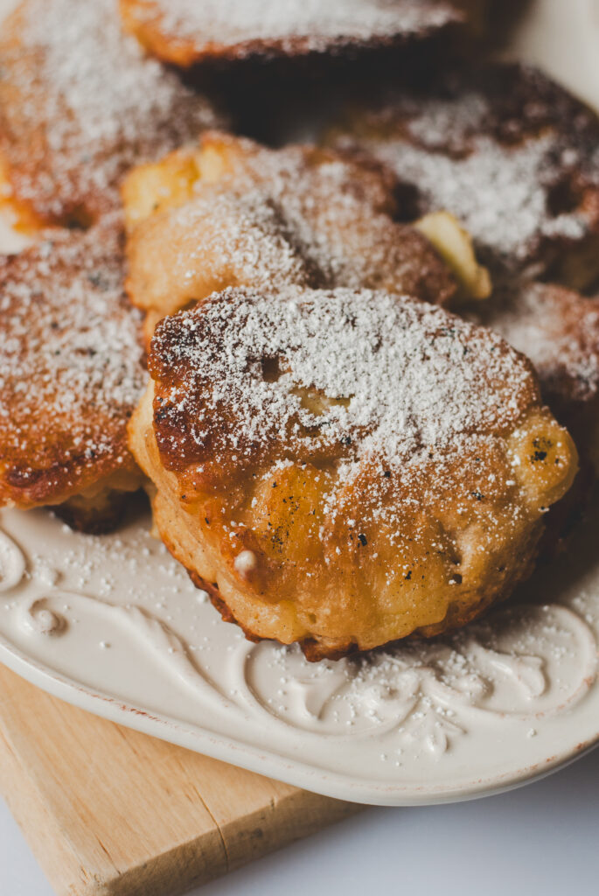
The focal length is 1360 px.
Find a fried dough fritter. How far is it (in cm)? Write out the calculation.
Location: (344, 462)
Endpoints: (136, 412), (540, 513)
Size in the image = sqrt((540 - 136)**2 + (513 - 412)**2) = 416 px
Actual size ~ 7.8 cm
Depth = focal length * actual size / size in the image = 1360 * 7.8 / 416 = 25.5 cm
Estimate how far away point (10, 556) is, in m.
0.267
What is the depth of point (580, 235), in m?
0.329
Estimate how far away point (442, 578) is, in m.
0.251
